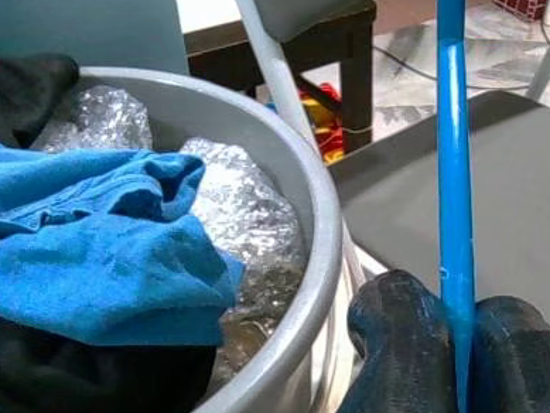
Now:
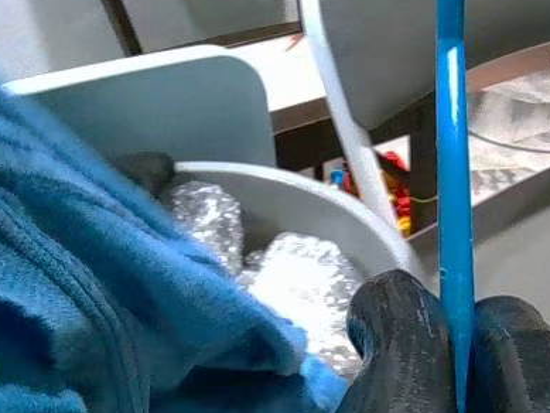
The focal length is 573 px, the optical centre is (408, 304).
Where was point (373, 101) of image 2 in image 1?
[287, 11]
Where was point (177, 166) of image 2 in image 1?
[82, 70]
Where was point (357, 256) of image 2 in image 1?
[266, 162]
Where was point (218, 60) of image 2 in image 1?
out of view
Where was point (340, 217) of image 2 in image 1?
[248, 123]
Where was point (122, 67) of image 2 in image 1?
out of view
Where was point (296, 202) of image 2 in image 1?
[205, 109]
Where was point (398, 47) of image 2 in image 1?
out of view
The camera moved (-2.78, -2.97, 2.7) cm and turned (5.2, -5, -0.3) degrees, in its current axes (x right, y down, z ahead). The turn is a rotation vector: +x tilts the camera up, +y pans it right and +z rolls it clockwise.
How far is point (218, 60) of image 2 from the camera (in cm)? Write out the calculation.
Same point in image 1: out of view, so can't triangulate
Depth by eye ~ 42.8 cm
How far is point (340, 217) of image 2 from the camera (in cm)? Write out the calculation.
Same point in image 1: (248, 123)
Lens distortion: small
With the camera's turn undone = (248, 123) rotated by (-5.2, 5, 0.3) degrees = (305, 181)
Disparity in y = 181 - 217 = -36 px
Pixels from centre = 181 - 304 = -123 px
Depth = (focal length * move down - pixels from centre * move ahead) / disparity = (573 * (-2.97) - (-123) * 2.7) / (-36) = (-1701.81 - (-332.1)) / (-36) = -1369.71 / (-36) = 38.0 cm
